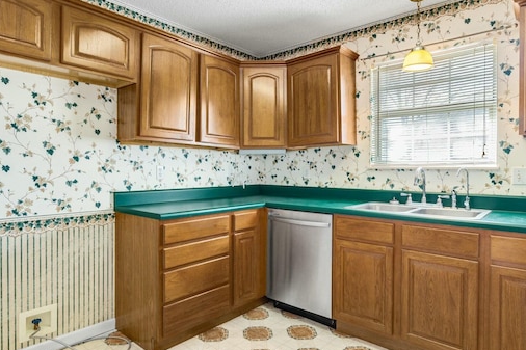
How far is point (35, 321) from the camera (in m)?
2.11
